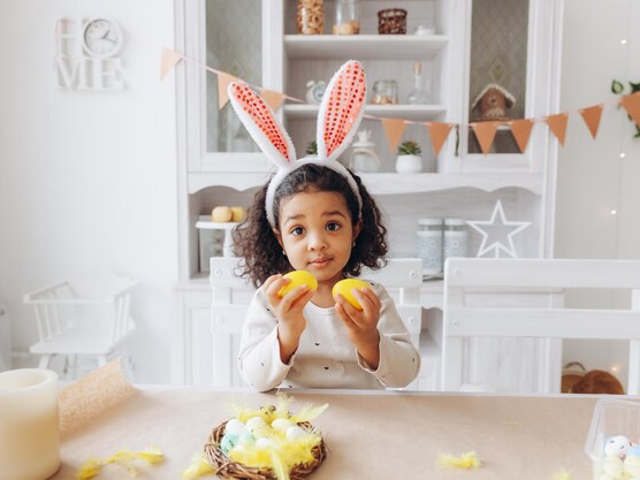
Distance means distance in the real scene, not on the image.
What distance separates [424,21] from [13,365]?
2.24m

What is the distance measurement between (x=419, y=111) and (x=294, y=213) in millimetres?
1253

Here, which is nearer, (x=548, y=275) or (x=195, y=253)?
(x=548, y=275)

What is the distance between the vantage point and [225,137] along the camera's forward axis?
1931mm

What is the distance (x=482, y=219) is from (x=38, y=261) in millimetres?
1906

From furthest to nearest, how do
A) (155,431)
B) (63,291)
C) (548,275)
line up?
(63,291) → (548,275) → (155,431)

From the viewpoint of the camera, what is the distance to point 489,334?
1.02m

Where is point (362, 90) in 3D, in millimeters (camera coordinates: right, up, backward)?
(65, 233, -835)

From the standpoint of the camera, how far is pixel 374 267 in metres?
1.05

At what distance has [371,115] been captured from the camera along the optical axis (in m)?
1.97

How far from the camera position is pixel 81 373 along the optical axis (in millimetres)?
2196

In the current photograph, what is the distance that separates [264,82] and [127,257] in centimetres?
96

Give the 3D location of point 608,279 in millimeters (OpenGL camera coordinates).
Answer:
(556, -75, -1042)

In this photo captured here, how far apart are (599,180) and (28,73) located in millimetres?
2380

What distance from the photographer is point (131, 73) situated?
2.18 meters

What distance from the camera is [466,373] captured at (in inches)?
74.8

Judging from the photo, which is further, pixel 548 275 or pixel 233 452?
pixel 548 275

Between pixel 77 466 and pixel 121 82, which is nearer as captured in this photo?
pixel 77 466

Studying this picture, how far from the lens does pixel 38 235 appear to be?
2.30 meters

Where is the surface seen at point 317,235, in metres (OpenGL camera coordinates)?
(0.00, 0.01, -0.83)

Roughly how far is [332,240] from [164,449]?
38 cm

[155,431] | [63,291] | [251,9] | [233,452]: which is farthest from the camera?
[63,291]

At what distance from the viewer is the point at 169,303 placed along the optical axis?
7.53 feet
